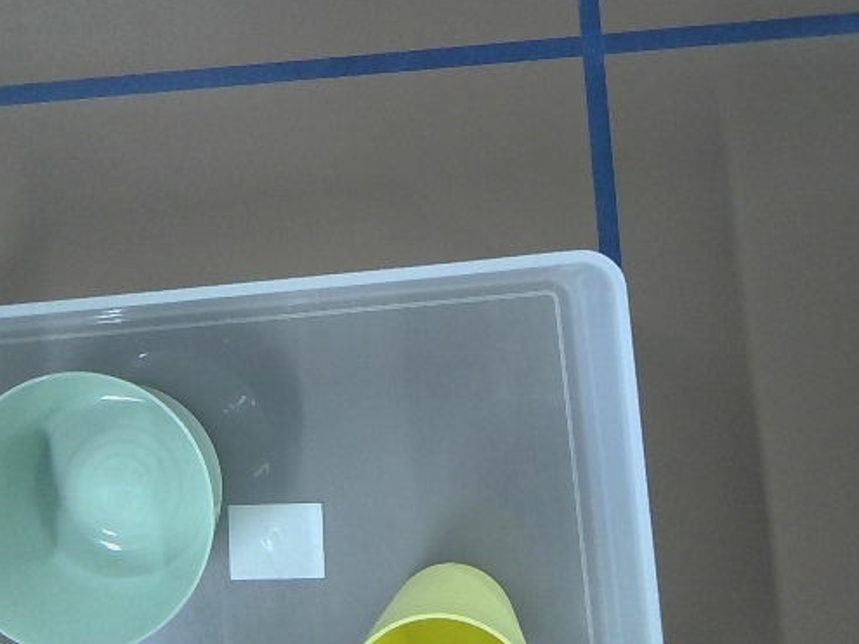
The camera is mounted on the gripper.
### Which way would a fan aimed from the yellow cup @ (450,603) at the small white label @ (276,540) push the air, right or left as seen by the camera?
Left

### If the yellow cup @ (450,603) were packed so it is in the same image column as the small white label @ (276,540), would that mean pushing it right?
No

